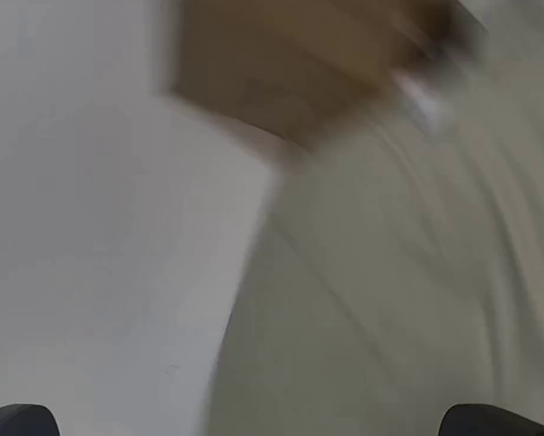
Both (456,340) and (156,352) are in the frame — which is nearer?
(456,340)

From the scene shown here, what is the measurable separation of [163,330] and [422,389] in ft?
3.22

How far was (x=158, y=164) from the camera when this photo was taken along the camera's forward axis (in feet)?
3.55

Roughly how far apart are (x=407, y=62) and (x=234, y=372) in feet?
3.34

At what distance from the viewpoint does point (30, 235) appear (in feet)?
3.12

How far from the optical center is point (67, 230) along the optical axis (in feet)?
3.26

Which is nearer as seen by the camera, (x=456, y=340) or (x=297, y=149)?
(x=456, y=340)

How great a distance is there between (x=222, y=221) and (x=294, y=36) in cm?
71.8

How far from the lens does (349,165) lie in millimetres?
655

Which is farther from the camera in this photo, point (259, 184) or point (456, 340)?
point (259, 184)

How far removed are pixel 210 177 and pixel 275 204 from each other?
0.834ft

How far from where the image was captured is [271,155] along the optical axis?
1198 millimetres

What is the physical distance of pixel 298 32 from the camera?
556 mm

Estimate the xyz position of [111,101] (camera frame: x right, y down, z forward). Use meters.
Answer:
(-0.537, -0.410, 1.020)

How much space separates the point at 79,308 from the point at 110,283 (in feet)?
0.50

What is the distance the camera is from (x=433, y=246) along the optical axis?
0.38 m

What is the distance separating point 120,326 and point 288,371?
0.69 m

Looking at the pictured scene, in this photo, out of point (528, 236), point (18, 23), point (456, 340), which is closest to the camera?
point (528, 236)

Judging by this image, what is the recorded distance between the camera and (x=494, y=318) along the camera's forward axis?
27.2 cm

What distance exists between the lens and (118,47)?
101.2 cm

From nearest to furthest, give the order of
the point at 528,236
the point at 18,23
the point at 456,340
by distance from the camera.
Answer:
the point at 528,236, the point at 456,340, the point at 18,23

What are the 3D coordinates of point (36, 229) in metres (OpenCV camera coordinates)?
(-0.797, 0.022, 0.957)

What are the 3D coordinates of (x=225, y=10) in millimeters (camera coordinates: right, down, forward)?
(-76, -376, 535)
